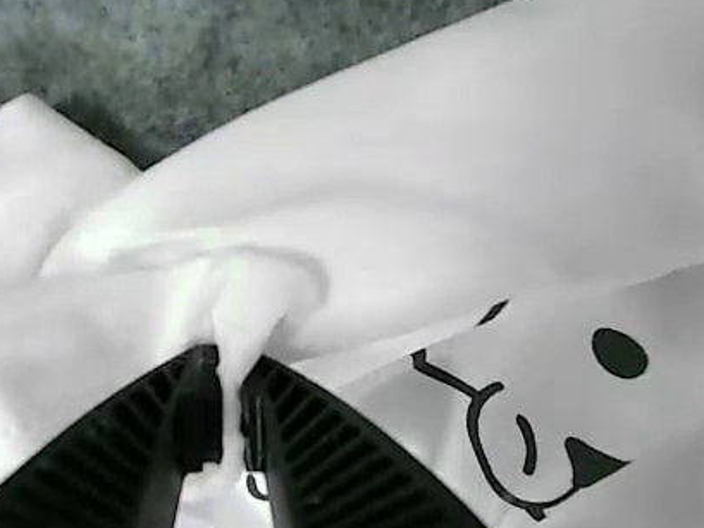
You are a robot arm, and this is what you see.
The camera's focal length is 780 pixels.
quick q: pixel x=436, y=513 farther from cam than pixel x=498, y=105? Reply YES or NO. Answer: NO
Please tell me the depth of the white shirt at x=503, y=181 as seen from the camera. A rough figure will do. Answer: Roughly 12 cm from the viewpoint.
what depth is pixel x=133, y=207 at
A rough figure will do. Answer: Roughly 12 cm from the viewpoint.
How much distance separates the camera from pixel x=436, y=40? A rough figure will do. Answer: About 12 cm from the camera.
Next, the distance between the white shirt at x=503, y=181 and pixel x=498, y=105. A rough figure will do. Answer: I get 1 cm.
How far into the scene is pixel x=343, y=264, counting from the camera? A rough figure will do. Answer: 13 cm.
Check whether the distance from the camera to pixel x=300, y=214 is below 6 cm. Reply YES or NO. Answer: NO
